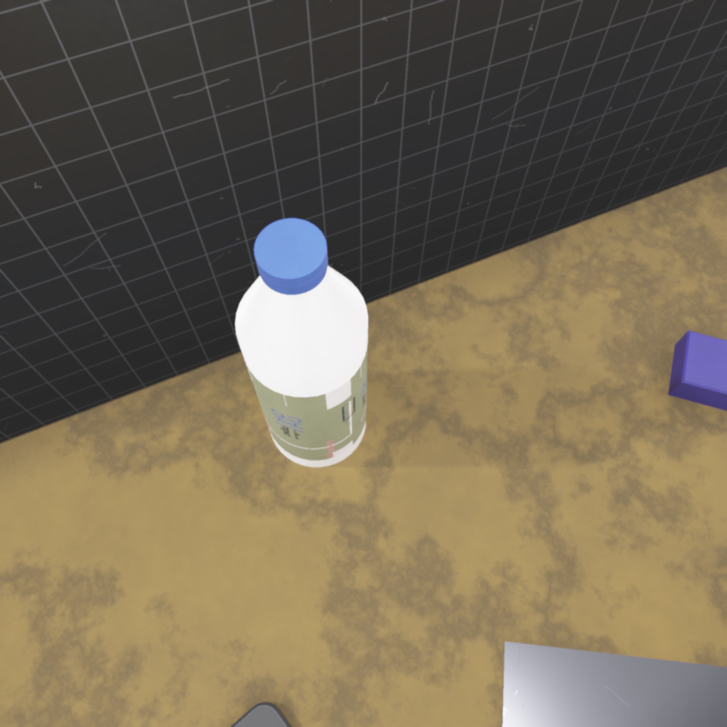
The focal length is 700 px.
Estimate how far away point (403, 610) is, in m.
0.42
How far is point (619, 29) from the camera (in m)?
0.55
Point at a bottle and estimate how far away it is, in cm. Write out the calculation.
Pixel: (305, 345)
Opposite edges: (239, 343), (367, 343)
Span in the image = 367 - 239 = 128 px
Real span ≈ 6.2 cm
Depth = focal length × real span / span in the image = 700 × 6.2 / 128 = 33.9 cm
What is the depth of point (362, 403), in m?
0.41
